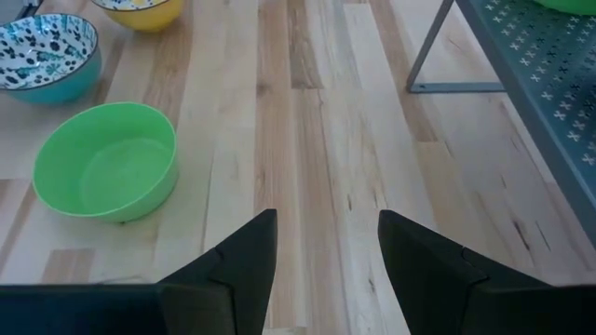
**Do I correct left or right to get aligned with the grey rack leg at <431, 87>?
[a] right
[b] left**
[a] right

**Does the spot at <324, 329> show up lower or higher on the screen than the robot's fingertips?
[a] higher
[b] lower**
[b] lower

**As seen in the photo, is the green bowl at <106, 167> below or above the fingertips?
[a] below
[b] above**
[b] above

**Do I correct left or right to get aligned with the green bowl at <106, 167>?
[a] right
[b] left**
[b] left

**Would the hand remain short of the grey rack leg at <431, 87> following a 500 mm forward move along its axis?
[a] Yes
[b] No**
[b] No

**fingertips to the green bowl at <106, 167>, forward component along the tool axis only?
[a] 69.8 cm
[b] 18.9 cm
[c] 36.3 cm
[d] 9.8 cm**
[b] 18.9 cm

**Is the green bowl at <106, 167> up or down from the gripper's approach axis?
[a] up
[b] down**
[b] down

